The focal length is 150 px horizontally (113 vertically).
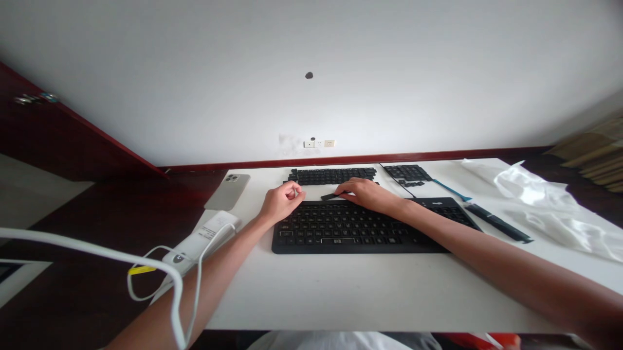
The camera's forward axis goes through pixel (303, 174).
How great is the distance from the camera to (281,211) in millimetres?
330

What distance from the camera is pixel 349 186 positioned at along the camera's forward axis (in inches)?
13.50

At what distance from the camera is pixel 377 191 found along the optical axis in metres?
0.311

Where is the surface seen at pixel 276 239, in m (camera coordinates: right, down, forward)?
(-0.056, 0.181, 0.317)

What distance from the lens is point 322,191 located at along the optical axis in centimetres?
41.7

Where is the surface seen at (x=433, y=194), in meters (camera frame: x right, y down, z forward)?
(0.336, 0.068, 0.388)

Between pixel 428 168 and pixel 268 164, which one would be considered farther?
pixel 268 164

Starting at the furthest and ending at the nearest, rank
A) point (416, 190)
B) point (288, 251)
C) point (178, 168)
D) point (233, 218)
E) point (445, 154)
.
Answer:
point (178, 168)
point (445, 154)
point (416, 190)
point (233, 218)
point (288, 251)

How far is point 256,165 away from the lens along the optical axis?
1544 mm

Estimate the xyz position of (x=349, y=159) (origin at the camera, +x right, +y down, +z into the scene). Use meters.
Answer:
(0.469, -0.195, 1.530)

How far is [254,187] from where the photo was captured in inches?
17.90

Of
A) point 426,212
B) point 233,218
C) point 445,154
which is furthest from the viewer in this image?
point 445,154

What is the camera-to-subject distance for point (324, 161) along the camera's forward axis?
5.081ft

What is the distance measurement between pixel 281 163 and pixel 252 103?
69.4cm

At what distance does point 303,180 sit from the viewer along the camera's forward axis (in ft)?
1.495

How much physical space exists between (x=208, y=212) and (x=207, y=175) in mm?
1521

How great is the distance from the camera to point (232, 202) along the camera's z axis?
42.2 cm

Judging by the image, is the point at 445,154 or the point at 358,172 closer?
the point at 358,172

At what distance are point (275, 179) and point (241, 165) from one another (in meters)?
1.283

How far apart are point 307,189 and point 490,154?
195.2 cm

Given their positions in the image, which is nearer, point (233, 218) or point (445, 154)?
point (233, 218)

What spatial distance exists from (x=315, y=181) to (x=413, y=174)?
0.290m

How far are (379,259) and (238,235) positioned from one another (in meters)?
0.276
